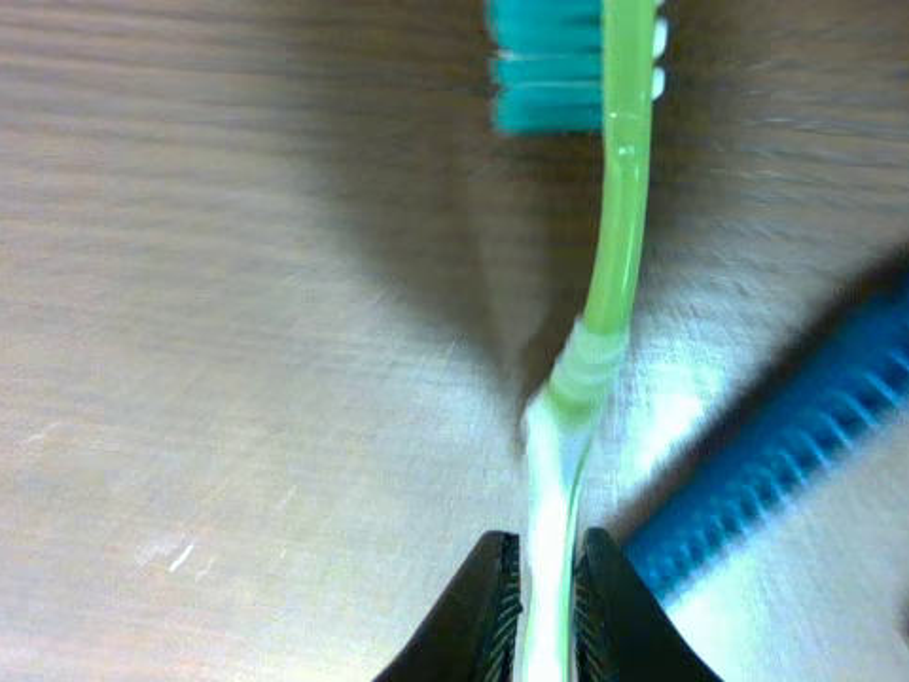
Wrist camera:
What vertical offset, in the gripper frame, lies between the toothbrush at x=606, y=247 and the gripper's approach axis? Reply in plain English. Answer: Looking through the wrist camera, the vertical separation between the gripper's forward line and the toothbrush at x=606, y=247 is 1.8 inches up.
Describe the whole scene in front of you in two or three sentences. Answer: A green and white toothbrush with teal bristles is between my dark gripper jaws, above a brown surface with a wood-like grain. A blue ribbed object lies to the right, partly out of view. Light reflects off the surface, and the toothbrush casts a shadow on it.
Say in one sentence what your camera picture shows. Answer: The picture shows a green and white toothbrush between dark gripper jaws over a brown wood-grained surface, with a blue ribbed object to the right.
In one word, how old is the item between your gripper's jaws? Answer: I can't tell its age from a photo.
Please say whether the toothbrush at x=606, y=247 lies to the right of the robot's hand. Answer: Yep.
